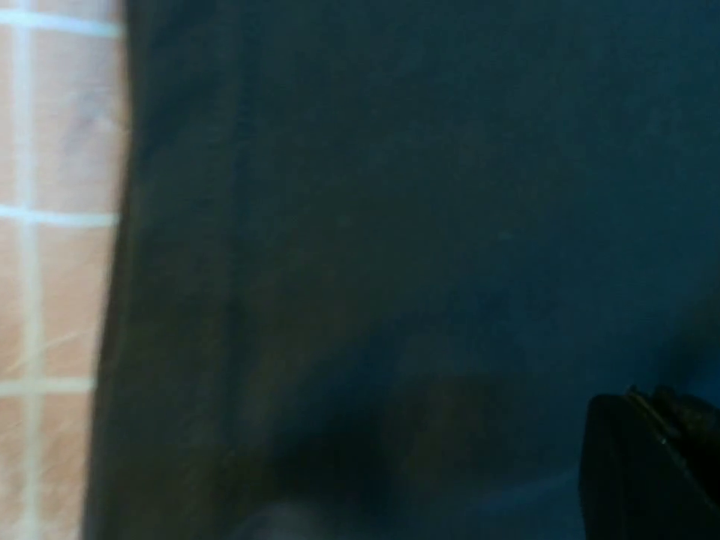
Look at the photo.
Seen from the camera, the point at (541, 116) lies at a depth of 16.8 cm.
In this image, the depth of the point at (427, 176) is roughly 16.6 cm.
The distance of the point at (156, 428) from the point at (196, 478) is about 1.5 cm.
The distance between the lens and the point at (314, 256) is 16.5 cm.
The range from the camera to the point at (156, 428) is 16.1 cm.
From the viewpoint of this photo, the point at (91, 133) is 14.9 cm away.
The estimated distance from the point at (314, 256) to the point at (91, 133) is 5.6 cm.
